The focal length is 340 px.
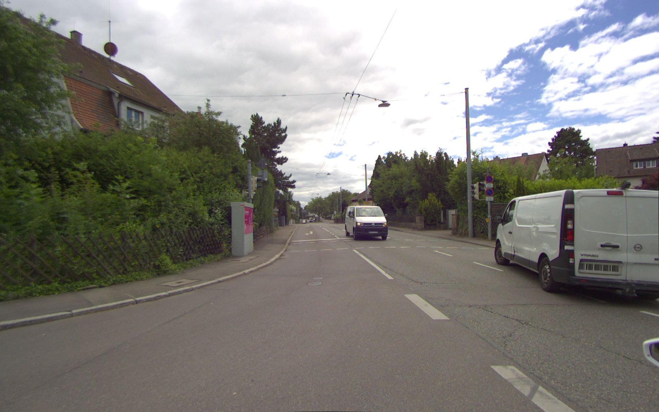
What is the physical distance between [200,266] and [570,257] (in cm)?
839

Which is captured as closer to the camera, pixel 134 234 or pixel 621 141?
pixel 134 234

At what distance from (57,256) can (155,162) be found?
390 cm

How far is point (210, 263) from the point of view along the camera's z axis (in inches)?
386

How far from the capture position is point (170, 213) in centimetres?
958

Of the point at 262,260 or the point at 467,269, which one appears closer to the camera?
the point at 467,269

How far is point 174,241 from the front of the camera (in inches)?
377

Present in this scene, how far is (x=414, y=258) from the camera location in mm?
10735

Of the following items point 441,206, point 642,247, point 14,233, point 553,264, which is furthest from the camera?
point 441,206

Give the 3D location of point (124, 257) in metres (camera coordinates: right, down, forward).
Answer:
(-4.76, 1.08, 7.76)

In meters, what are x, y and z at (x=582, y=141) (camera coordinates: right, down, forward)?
(48.49, -12.45, 65.27)

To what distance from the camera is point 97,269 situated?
24.1 ft

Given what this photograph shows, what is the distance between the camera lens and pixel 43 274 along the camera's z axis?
21.2ft

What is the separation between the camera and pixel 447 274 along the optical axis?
8060mm

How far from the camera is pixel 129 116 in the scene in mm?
17776

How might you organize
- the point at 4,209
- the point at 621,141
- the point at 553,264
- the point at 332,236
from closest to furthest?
the point at 553,264, the point at 4,209, the point at 332,236, the point at 621,141

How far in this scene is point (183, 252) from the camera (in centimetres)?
953

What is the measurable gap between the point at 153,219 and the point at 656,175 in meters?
53.3

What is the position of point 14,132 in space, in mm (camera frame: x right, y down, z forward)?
(-8106, -1879, 8632)

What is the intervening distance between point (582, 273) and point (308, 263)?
6798 mm

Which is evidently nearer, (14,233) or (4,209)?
(14,233)

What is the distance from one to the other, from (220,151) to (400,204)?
23.7m

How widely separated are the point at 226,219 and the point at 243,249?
1264 mm
